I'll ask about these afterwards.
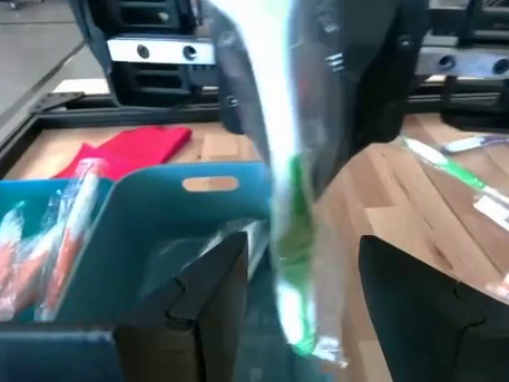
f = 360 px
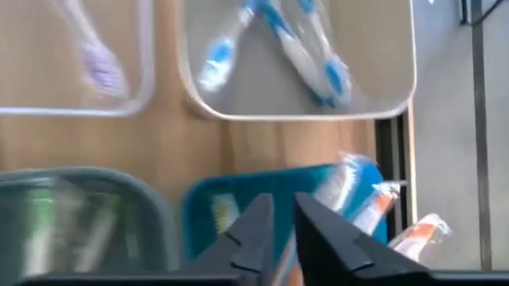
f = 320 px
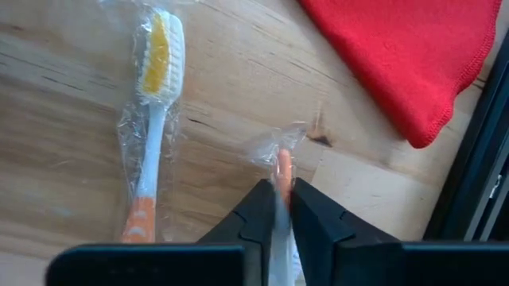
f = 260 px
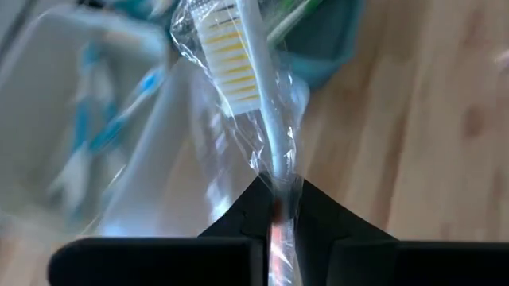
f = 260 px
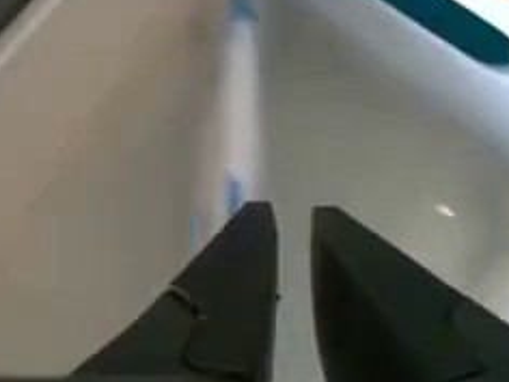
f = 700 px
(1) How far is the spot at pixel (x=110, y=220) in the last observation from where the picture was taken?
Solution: 0.241 metres.
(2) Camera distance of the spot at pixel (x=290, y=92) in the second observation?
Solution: 0.237 metres.
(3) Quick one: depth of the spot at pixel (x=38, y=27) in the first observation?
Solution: 4.153 metres.
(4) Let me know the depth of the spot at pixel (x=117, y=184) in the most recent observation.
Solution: 0.241 metres.
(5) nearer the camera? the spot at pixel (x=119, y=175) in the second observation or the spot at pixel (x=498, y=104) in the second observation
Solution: The spot at pixel (x=119, y=175) in the second observation.
